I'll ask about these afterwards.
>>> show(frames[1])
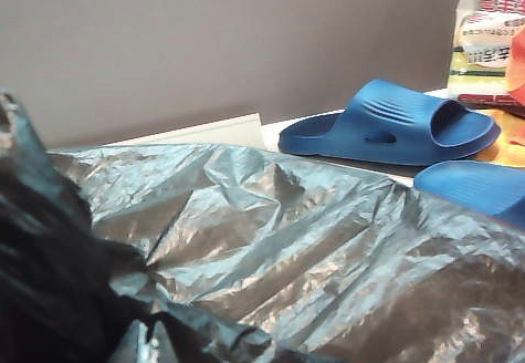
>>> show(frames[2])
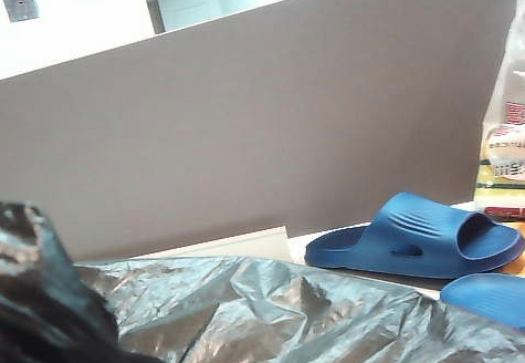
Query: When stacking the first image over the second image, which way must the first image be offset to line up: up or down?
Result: Down
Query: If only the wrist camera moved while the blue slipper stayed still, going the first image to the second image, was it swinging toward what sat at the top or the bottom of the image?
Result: The top
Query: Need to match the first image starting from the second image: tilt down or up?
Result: Down
